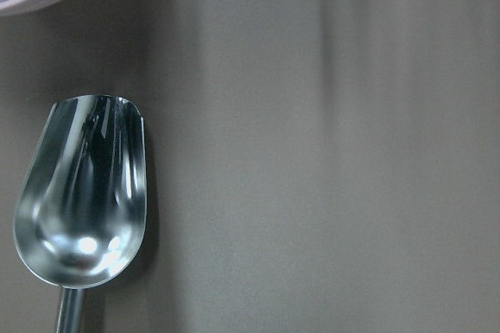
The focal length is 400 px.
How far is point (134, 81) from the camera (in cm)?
32.4
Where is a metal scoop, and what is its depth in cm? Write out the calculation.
Position in the image: (85, 209)
Edges: (13, 229), (145, 229)
Apparent size = 145 − 13 = 132 px
Real size ≈ 9.5 cm
Distance from the camera = focal length × real size / apparent size = 400 × 9.5 / 132 = 28.8 cm
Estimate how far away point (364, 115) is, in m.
0.331
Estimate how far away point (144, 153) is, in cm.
31.9
